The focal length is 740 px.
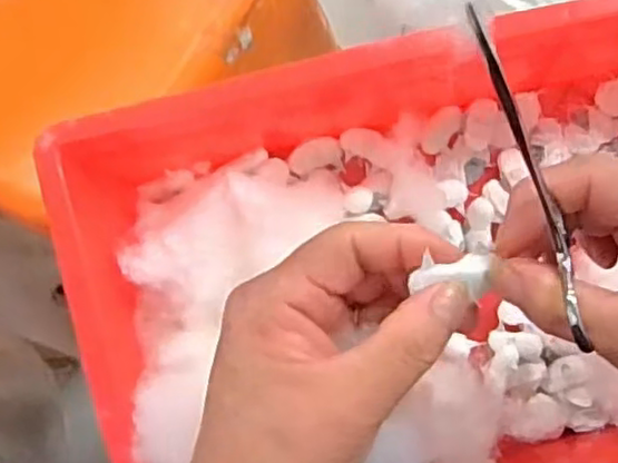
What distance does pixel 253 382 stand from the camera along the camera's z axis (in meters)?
0.25

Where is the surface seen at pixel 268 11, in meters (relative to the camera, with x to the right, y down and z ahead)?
(-0.027, -0.178, 0.633)

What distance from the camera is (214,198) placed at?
0.38 metres

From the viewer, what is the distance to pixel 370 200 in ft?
1.42

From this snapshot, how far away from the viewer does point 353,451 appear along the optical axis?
0.25m

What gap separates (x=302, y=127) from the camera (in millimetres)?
449

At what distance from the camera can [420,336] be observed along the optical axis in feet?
0.81

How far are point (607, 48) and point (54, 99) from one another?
18.06 inches

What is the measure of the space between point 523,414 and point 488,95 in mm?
191

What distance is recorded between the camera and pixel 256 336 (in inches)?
10.09

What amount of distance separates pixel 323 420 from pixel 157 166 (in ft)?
0.73

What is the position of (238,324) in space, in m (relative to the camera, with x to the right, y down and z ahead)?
(-0.022, 0.032, 0.260)

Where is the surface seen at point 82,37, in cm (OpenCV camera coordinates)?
(-17.8, -15.9, 67.6)

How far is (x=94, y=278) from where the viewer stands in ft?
1.23

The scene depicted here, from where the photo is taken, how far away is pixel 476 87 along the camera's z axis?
440 millimetres
